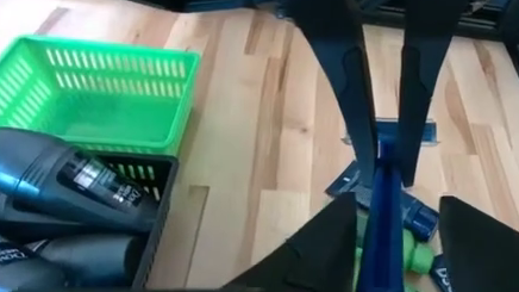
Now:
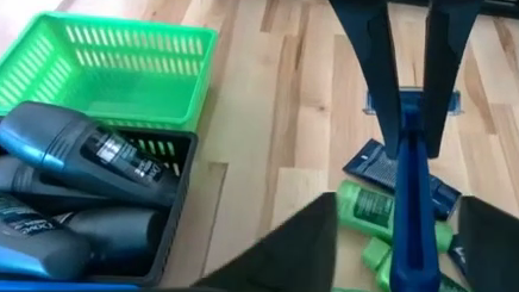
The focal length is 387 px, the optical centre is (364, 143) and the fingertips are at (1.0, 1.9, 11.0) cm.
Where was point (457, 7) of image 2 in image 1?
[427, 43]
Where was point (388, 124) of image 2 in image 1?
[362, 155]
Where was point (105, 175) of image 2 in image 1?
[82, 201]
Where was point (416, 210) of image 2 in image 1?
[387, 231]
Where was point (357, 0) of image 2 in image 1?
[332, 35]
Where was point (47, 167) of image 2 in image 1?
[21, 194]
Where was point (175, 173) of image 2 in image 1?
[155, 197]
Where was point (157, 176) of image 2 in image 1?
[136, 201]
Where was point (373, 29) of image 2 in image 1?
[348, 62]
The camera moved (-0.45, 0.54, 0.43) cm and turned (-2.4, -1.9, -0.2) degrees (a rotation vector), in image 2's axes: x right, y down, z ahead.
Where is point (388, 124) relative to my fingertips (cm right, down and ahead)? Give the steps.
Match in image 1: (362, 155)
Lens distortion: small
With the camera's turn undone = (362, 155) rotated by (2.4, 1.9, 0.2) degrees = (375, 139)
Parallax in y = 139 − 124 = 15 px
Pixels from centre = 139 − 143 = -4 px
Depth = (focal length × move down − pixels from centre × move ahead) ÷ parallax = (387 × 0.54 − (-4) × 0.43) ÷ 15 = (208.98 − (-1.72)) ÷ 15 = 210.7 ÷ 15 = 14.0 cm
Right of the camera = (x − centre x) × depth ÷ focal length = (388 − 364) × 14.0 ÷ 387 = 0.9 cm
Down from the camera = (y − centre y) × depth ÷ focal length = (124 − 143) × 14.0 ÷ 387 = -0.7 cm
Offset = (right, down, depth) − fingertips = (0.9, -0.7, 14.0) − (1.0, 1.9, 11.0) = (-0.1, -2.6, 3.0) cm
Would closing now pinch that exact spot? no
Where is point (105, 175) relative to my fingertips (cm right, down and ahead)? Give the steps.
Match in image 1: (82, 201)
Lens distortion: small
With the camera's turn undone = (82, 201) rotated by (2.4, 1.9, 0.2) degrees = (102, 182)
Parallax in y = 182 − 175 = 7 px, too small to triangulate
Depth ≈ 24.7 cm
Right of the camera ≈ -16.7 cm
Down from the camera ≈ 2.1 cm
Offset = (right, down, depth) − fingertips = (-16.7, 2.1, 24.7) − (1.0, 1.9, 11.0) = (-17.7, 0.2, 13.7) cm
Would closing now pinch that exact spot? no
